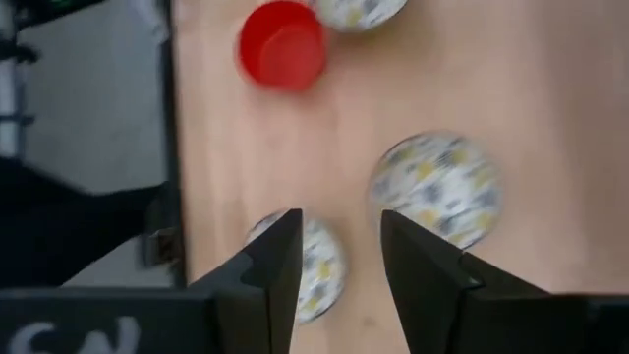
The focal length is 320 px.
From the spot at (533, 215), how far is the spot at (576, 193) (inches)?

Just about 1.9in.

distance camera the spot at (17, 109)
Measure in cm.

I'd estimate 192.7cm.

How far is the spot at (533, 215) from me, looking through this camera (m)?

It's roughly 0.343m from the lens.

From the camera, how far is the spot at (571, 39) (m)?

Roughly 0.351m.

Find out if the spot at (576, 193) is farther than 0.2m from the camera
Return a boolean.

True

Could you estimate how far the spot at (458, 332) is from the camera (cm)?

I'd say 6.2cm.

